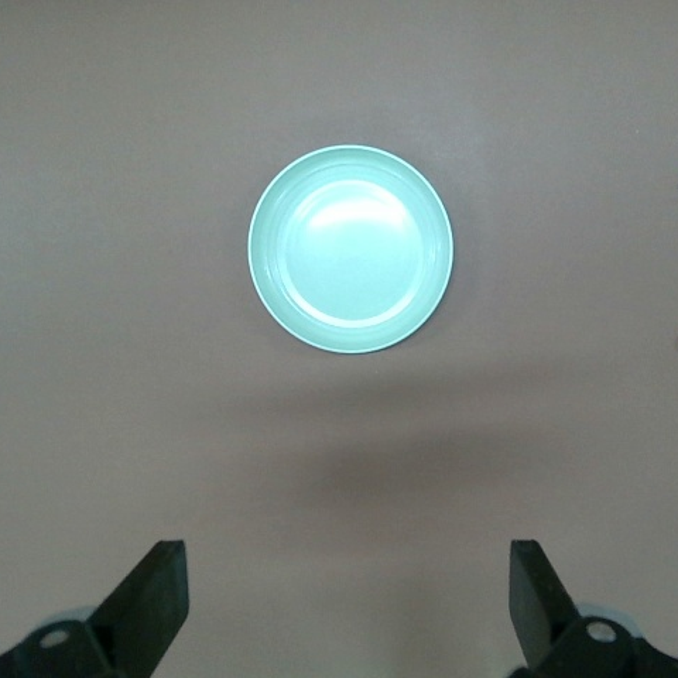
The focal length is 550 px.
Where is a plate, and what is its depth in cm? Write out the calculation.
Pixel: (349, 236)
Edges: (351, 146), (351, 352)
Span in the image = 352 - 146 = 206 px
True span ≈ 19.5 cm
Depth = focal length × true span / span in the image = 550 × 19.5 / 206 = 52.1 cm
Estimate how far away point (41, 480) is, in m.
0.59
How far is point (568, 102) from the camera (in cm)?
52.1
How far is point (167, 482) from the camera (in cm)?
58.7
